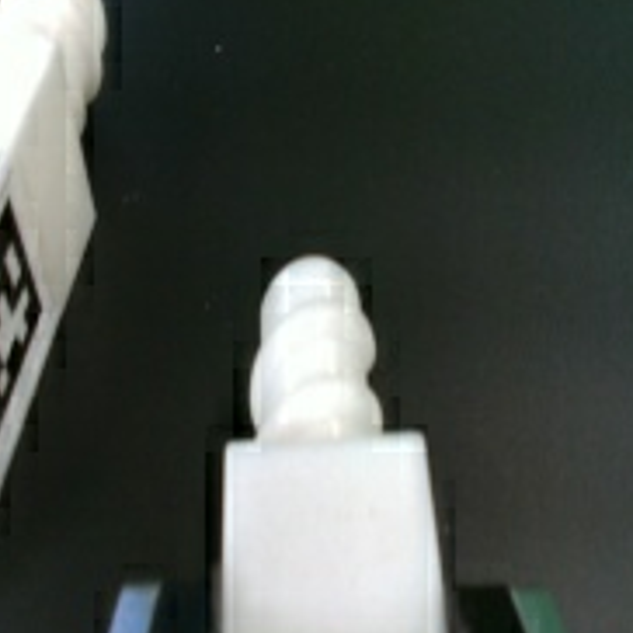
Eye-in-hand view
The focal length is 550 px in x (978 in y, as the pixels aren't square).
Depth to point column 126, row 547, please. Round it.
Estimated at 11 cm.
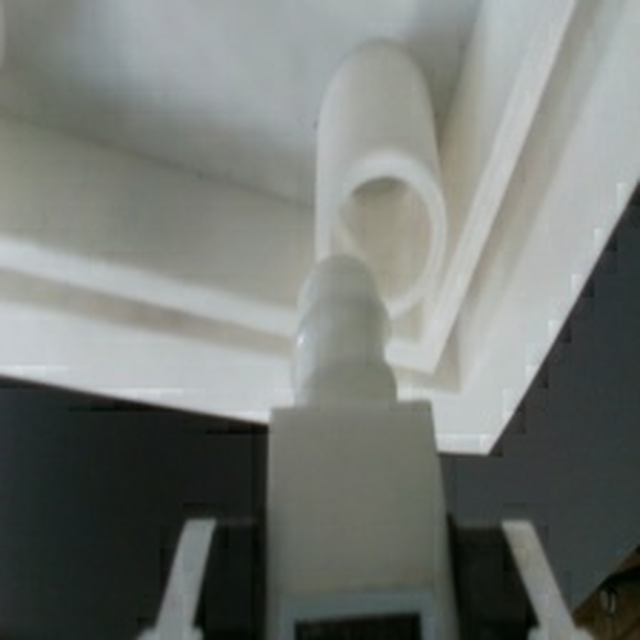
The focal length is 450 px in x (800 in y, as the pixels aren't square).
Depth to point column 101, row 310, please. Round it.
Estimated at 13 cm.
